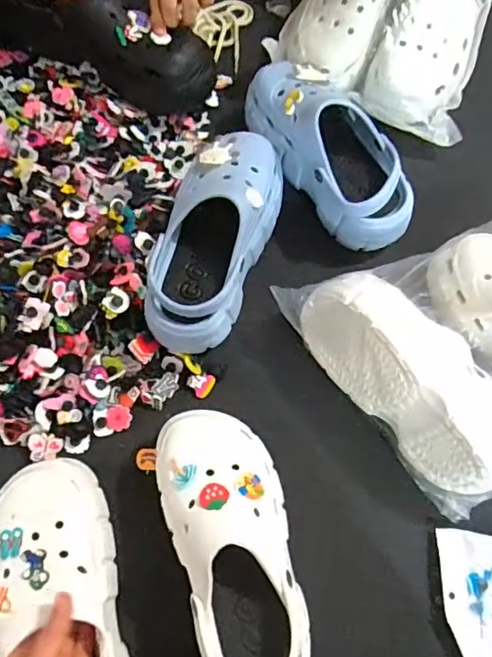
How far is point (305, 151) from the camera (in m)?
0.576
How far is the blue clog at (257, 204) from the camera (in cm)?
57.8
